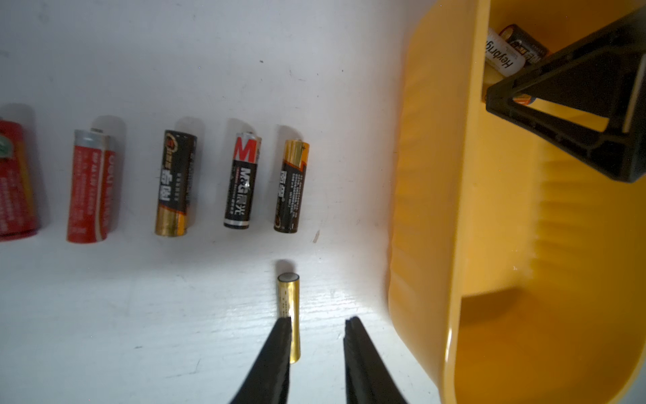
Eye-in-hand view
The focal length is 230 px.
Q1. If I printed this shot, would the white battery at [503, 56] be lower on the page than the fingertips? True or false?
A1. False.

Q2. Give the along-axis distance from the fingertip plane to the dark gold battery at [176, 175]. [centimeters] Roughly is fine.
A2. About 4 centimetres.

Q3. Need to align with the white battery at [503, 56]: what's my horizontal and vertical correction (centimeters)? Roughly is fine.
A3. Move 13 centimetres to the right and 10 centimetres up to align with the white battery at [503, 56].

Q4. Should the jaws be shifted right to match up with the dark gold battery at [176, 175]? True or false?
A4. false

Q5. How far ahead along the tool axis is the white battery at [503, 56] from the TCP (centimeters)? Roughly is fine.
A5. That'd be 12 centimetres.

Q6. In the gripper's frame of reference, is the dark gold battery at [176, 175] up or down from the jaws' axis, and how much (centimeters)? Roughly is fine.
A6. Just 5 centimetres up.

